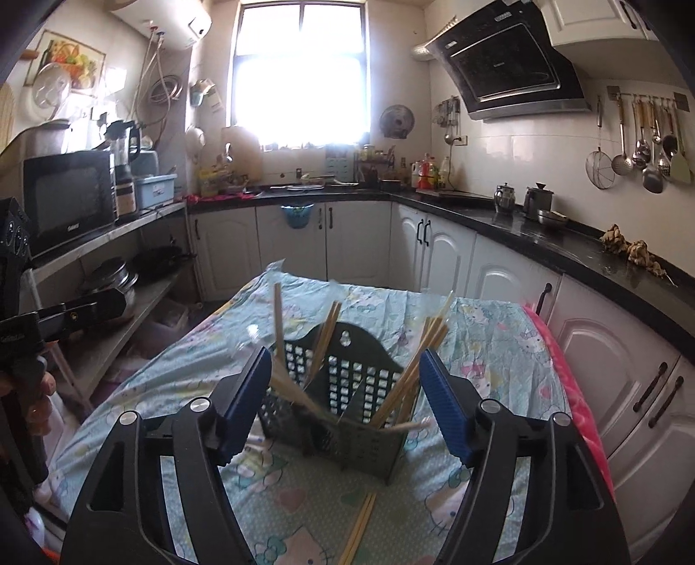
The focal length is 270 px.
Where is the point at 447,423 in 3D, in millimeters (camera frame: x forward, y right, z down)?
(79, 36, 48)

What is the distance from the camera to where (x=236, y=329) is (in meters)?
0.532

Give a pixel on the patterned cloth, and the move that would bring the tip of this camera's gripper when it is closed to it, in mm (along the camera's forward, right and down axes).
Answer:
(491,348), offset (326, 284, 86)

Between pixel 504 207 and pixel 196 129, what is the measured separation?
1.990 meters

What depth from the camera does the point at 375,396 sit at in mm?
286

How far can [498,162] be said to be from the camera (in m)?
1.274

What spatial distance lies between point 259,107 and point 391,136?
3.554ft

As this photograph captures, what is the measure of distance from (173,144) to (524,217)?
212.0 cm

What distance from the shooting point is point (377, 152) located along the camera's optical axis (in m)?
1.851

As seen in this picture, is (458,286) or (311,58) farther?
(311,58)

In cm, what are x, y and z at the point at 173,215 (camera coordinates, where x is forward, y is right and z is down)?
(132.1, -103.1, -42.2)

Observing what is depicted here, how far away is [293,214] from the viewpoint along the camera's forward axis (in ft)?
4.667

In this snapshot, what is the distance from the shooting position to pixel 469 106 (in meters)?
1.260

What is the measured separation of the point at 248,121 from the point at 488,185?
1798 millimetres

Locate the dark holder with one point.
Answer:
(343, 404)

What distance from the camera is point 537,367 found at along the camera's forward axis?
0.380 meters

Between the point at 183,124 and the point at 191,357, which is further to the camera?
the point at 183,124

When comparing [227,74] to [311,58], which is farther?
[311,58]

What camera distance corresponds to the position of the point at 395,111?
1.796 meters
